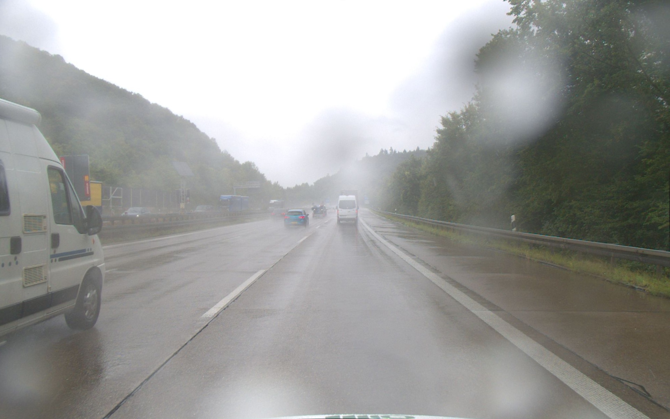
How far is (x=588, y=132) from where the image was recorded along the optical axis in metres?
22.1

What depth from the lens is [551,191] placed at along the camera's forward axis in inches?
987

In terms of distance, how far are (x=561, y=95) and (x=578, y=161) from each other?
9.32 ft

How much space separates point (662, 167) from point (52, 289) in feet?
66.3

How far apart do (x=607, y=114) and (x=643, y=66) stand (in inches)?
114

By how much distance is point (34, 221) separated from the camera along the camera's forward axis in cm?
569

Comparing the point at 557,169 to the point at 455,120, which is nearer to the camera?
the point at 557,169

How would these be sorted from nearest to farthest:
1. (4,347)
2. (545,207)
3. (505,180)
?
(4,347)
(545,207)
(505,180)

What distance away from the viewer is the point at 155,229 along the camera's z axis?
31.8 metres

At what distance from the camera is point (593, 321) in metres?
7.52

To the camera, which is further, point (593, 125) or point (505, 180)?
point (505, 180)

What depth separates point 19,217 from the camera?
541 centimetres

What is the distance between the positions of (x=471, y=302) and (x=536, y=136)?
2077 cm

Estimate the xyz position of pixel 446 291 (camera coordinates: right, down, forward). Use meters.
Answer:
(1.91, 1.47, 10.17)

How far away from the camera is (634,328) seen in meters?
7.13

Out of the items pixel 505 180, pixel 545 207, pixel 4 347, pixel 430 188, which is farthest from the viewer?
pixel 430 188

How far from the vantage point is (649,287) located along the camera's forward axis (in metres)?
10.5

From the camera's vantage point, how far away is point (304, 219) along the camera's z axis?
4273 centimetres

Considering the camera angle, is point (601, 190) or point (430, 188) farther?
point (430, 188)

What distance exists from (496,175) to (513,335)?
96.8ft

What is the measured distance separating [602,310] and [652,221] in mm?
11319

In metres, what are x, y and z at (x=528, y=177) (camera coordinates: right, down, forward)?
(9.22, -1.32, 27.58)

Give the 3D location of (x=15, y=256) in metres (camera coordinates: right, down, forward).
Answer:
(-3.05, 0.45, 5.28)
